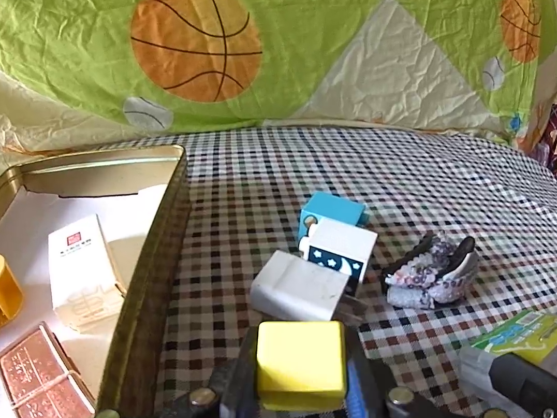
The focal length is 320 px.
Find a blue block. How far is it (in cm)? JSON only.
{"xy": [332, 211], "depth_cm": 21.3}
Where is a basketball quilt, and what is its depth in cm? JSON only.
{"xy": [207, 32], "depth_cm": 27.9}
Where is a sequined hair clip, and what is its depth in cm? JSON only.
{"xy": [430, 273], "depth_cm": 17.3}
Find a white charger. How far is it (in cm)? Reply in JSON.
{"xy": [298, 288], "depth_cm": 16.9}
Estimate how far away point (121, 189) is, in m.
0.244
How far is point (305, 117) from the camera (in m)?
0.404
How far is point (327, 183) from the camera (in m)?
0.305
